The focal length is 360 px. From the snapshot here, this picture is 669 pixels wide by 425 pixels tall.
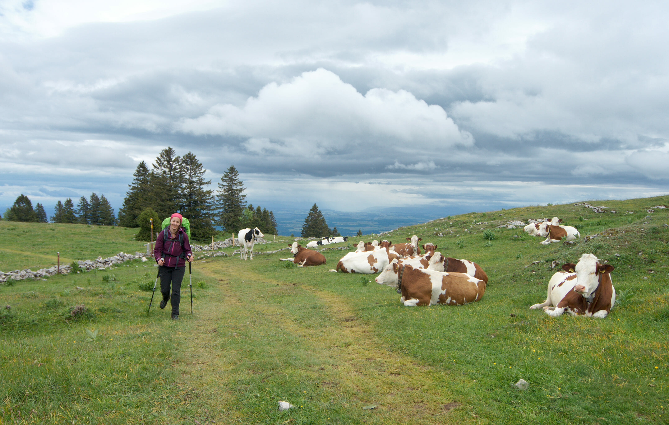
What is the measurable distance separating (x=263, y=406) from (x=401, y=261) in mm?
10109

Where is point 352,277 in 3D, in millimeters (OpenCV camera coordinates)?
(940, 3346, 18469)

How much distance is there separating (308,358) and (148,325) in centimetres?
446

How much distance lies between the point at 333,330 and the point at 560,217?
1098 inches

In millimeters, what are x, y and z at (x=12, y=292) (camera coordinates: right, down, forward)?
(-13521, 3344, 15109)

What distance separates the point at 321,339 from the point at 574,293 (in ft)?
20.9

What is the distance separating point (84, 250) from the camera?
32125 millimetres

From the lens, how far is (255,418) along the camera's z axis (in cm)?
504

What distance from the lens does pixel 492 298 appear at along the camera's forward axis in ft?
38.8

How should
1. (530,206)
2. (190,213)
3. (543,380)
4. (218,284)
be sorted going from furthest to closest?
(190,213)
(530,206)
(218,284)
(543,380)

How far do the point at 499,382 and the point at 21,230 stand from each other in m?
56.3

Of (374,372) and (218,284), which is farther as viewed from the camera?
(218,284)

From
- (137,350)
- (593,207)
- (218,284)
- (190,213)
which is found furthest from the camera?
(190,213)

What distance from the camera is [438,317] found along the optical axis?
32.7ft

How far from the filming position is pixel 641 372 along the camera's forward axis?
18.1 ft

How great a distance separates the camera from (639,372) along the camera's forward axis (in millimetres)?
5539

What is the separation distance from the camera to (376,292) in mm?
14336

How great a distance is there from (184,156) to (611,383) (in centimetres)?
5716

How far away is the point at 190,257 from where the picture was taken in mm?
10055

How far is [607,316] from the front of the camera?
820 centimetres

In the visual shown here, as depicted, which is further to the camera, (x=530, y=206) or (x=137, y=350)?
(x=530, y=206)

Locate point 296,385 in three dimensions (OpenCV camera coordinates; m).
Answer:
(-0.63, 2.86, 5.95)
